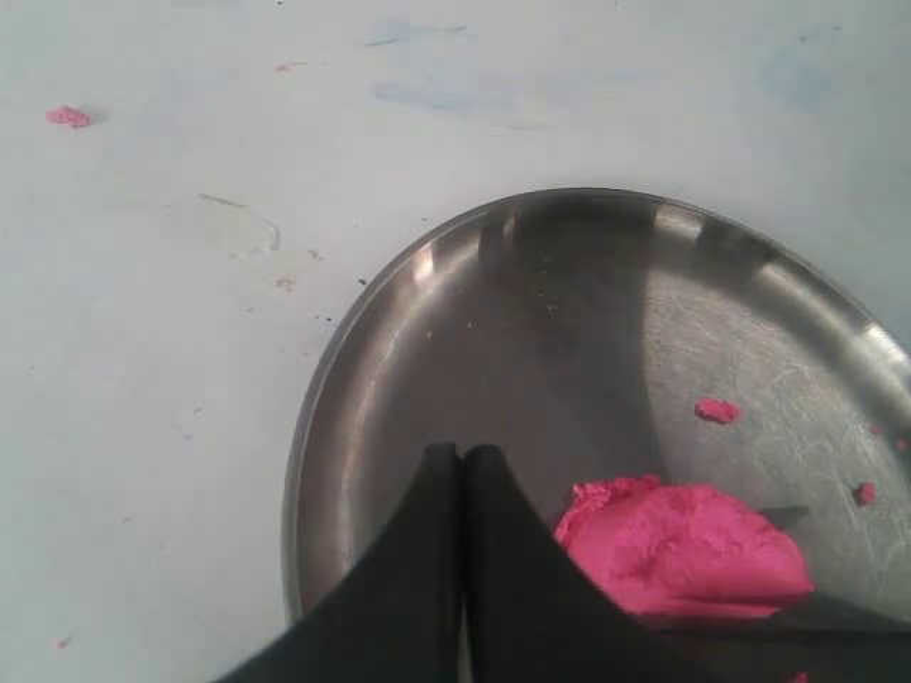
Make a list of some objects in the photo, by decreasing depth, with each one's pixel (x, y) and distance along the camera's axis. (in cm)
1. round metal plate: [581, 335]; 26.1 cm
2. pink play dough: [866, 493]; 26.1 cm
3. pink play dough: [709, 409]; 25.9 cm
4. pink play dough: [64, 114]; 24.8 cm
5. pink play dough: [652, 547]; 19.6 cm

